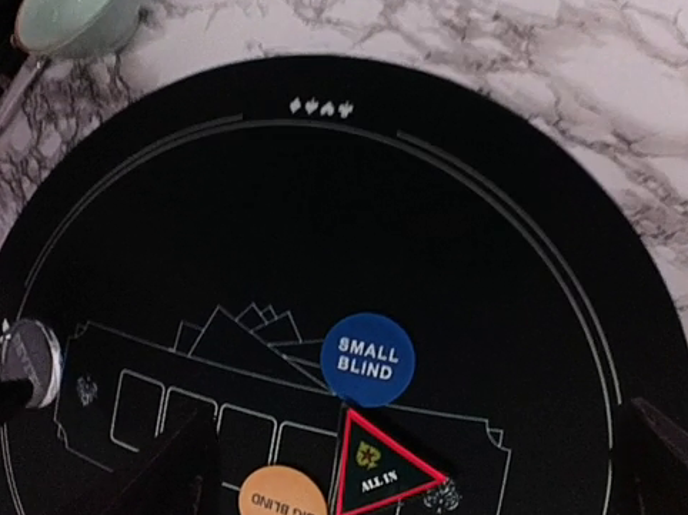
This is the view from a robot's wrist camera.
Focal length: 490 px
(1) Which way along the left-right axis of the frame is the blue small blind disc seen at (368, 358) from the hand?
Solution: left
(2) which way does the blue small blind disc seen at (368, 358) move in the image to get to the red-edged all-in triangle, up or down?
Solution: down
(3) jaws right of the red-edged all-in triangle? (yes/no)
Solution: yes
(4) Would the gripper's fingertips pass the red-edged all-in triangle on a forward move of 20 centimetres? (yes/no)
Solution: yes
